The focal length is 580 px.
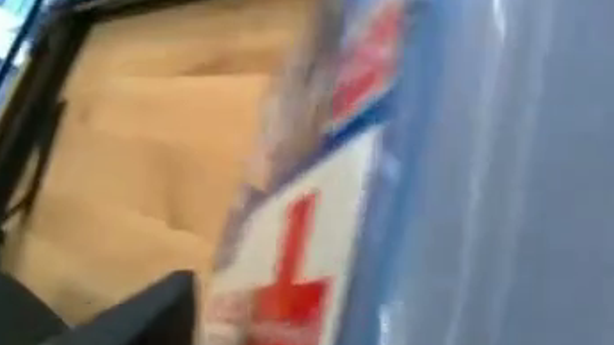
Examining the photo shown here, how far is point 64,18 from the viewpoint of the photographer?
20.63 inches

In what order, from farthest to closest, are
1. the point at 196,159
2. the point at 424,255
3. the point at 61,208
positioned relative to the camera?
1. the point at 61,208
2. the point at 196,159
3. the point at 424,255

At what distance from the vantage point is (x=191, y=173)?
29.8cm

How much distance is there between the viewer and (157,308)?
3.39 inches

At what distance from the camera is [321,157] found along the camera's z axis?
3.40 inches

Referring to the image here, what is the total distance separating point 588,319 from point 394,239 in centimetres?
2.0

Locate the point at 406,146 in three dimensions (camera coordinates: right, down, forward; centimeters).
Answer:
(1.0, -0.3, 6.0)

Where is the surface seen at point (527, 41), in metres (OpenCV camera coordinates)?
(0.023, -0.013, 0.059)

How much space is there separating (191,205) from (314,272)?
0.220m

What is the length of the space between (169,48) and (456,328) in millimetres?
350

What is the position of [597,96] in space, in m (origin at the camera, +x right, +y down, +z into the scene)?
(0.029, -0.008, 0.058)

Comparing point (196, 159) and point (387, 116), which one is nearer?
point (387, 116)

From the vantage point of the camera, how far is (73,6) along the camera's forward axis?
513 millimetres

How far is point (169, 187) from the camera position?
30.9 cm

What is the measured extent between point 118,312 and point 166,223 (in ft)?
0.720

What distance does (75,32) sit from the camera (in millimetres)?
526

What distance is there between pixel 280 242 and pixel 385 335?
43 millimetres

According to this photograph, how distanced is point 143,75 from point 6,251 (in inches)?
7.60

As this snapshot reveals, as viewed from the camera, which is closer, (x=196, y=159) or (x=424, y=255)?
(x=424, y=255)

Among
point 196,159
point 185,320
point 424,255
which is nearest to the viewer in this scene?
point 424,255

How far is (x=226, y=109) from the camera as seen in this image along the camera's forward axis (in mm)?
294

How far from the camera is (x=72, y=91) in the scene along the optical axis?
0.492 m

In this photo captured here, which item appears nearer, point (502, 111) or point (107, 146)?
point (502, 111)
